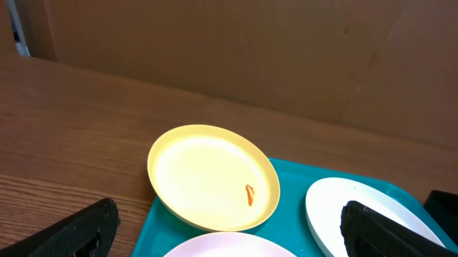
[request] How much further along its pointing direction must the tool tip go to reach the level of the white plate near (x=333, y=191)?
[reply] ~21.3 cm
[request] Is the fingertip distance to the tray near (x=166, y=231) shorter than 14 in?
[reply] Yes
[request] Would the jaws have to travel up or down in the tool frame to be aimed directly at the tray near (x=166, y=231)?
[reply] Down
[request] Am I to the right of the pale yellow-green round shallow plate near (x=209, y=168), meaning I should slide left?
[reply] Yes
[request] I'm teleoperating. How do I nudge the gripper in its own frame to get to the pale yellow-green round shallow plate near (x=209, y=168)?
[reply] Left: 3.1 cm, down: 13.2 cm, forward: 21.5 cm
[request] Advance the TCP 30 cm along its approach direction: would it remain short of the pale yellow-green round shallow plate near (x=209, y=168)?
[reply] No
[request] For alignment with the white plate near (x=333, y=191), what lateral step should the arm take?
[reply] Right: 16.2 cm
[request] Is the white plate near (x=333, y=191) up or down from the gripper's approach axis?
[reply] Down
